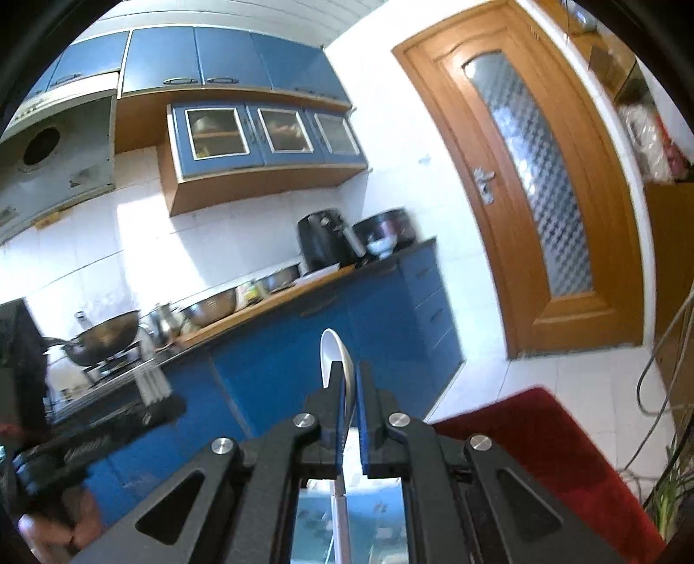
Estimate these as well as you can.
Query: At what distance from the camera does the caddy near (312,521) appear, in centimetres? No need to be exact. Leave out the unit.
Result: 17
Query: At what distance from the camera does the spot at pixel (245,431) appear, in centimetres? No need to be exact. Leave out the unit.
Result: 61
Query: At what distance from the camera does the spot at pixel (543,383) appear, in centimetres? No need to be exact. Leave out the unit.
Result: 100
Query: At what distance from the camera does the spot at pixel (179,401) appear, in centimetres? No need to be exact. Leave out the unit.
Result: 16
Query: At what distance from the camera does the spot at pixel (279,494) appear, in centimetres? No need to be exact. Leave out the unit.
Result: 5
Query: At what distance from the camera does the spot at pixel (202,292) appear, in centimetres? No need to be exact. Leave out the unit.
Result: 104
